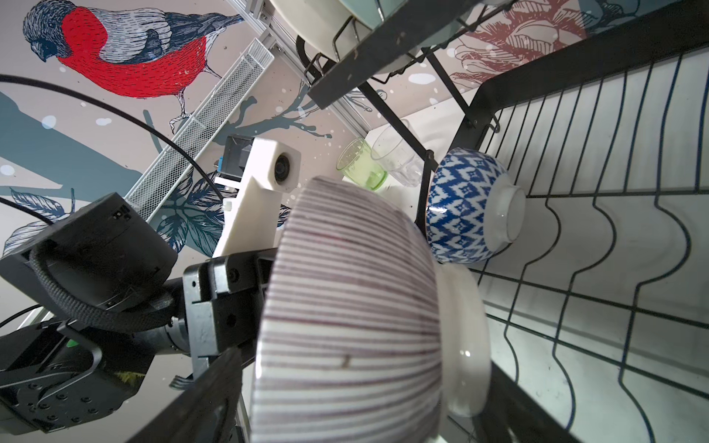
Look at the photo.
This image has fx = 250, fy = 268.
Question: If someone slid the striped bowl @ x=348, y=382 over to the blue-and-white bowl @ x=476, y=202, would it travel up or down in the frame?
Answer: Up.

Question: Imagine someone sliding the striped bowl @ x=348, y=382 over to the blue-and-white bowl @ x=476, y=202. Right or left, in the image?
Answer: Right.

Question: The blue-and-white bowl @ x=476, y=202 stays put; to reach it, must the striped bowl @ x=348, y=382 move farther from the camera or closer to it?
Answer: Farther.

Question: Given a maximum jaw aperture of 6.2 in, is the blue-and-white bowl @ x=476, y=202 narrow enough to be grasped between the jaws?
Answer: Yep.

